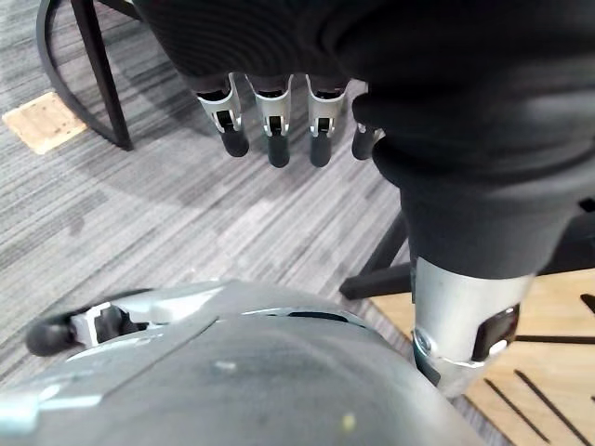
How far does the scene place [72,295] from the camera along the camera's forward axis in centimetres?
49.2

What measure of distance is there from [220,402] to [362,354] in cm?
6.5

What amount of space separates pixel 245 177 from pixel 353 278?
346mm

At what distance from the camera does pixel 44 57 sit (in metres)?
0.590

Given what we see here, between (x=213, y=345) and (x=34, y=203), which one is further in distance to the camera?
(x=34, y=203)

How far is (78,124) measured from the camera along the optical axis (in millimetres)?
576

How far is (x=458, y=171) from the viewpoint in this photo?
6.0 cm

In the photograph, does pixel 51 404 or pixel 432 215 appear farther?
pixel 51 404

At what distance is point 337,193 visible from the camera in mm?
747

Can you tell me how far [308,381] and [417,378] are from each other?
4.6 centimetres

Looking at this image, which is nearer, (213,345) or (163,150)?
(213,345)

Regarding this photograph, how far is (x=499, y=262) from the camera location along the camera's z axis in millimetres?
71

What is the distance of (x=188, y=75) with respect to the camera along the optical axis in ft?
0.318

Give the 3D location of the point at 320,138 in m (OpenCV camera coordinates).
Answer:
(0.009, -0.061, 0.183)

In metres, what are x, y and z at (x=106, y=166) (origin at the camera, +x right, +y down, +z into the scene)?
(-0.406, -0.133, 0.573)

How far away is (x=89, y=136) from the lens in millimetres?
579

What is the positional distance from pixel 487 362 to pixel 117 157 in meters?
0.697

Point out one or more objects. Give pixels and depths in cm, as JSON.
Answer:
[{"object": "smooth silver-grey cylinder", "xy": [460, 316], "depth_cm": 8.8}]
